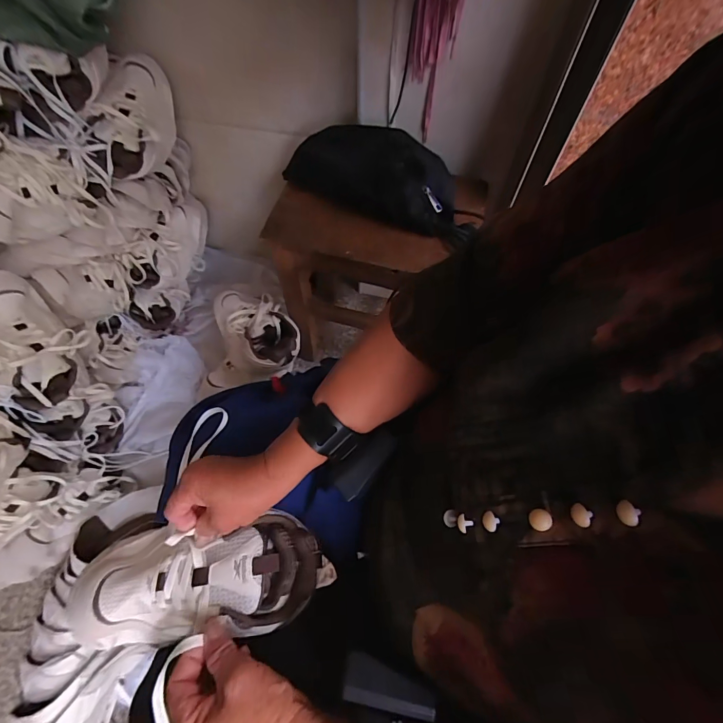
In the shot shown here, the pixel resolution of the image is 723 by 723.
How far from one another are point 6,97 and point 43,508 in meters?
0.616

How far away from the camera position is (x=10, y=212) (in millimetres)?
550

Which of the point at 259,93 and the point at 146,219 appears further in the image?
the point at 259,93

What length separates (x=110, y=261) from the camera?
74.8 cm

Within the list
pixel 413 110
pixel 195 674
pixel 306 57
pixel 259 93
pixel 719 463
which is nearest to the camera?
pixel 719 463

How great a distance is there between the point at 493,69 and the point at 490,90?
2.6cm

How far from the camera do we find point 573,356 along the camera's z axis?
0.627ft

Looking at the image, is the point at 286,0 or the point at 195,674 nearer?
the point at 195,674

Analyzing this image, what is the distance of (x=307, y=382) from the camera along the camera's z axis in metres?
0.514

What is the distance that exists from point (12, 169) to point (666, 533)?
0.831 metres

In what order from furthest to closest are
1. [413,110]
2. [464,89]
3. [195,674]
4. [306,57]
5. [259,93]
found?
[259,93] > [306,57] > [413,110] > [464,89] > [195,674]

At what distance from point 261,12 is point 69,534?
3.073 ft

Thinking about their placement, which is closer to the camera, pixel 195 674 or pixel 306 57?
pixel 195 674

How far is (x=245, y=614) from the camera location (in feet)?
1.144

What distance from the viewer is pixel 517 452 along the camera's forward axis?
0.219 metres

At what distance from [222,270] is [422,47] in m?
0.724

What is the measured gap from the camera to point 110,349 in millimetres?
861

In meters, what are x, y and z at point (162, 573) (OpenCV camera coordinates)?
(-0.190, 0.202, 0.365)

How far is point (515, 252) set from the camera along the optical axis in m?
0.249

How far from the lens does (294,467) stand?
35.2 cm

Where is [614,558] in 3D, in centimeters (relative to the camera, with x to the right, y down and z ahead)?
(11.5, 8.9, 17.4)

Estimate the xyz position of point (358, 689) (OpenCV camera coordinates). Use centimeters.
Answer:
(-0.2, 23.8, 27.8)

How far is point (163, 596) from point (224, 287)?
2.530 ft
